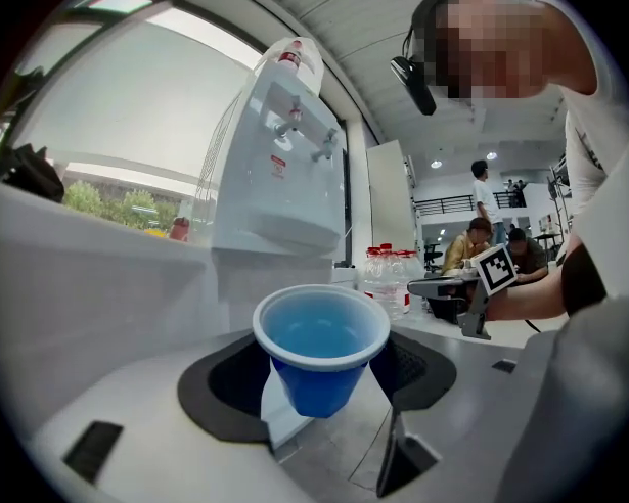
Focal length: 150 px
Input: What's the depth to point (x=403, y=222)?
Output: Around 1.35 m.
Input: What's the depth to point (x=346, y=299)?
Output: Around 0.09 m.
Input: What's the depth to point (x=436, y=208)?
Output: Around 5.45 m.
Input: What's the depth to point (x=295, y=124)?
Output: Around 0.24 m.
